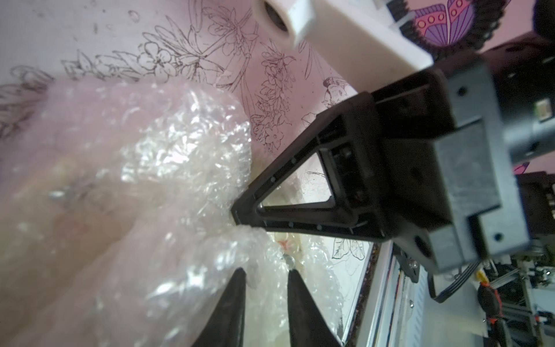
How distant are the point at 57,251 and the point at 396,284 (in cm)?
33.6

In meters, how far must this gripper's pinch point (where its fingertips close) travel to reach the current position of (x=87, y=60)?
0.136

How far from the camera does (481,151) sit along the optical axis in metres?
0.060

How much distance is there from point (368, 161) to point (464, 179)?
1.29 inches

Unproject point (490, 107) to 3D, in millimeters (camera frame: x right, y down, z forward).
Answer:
(67, -18, 58)

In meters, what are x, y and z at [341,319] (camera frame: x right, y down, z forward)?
(0.069, 0.134, 0.185)

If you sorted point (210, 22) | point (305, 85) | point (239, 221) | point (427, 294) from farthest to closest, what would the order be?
point (427, 294)
point (305, 85)
point (210, 22)
point (239, 221)

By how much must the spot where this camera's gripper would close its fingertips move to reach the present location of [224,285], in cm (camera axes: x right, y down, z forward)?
(-2.3, 0.5, 0.5)

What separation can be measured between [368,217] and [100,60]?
0.156m

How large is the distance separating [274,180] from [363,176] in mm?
45

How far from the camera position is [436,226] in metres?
0.070

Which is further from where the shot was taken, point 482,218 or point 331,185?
point 331,185

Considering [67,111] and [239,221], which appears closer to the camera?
[67,111]

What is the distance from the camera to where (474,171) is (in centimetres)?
6.2

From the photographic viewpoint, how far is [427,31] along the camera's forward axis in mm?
415

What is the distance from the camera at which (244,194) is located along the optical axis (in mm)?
118

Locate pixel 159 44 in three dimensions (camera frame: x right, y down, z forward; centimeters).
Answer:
(-6.8, -7.2, 11.9)

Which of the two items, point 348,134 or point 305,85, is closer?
point 348,134

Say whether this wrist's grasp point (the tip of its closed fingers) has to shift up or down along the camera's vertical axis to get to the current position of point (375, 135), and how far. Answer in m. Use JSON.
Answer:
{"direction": "up", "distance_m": 0.065}

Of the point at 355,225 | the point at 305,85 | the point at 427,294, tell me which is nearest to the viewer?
the point at 355,225

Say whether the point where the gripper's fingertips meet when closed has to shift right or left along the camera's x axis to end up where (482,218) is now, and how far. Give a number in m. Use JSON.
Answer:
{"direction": "right", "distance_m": 0.071}

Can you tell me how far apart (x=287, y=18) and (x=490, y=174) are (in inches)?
3.79

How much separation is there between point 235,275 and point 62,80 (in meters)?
0.115

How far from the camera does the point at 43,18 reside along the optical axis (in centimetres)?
8.9

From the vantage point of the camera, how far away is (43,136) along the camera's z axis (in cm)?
8.0

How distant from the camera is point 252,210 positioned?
0.384 feet

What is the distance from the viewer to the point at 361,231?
101 mm
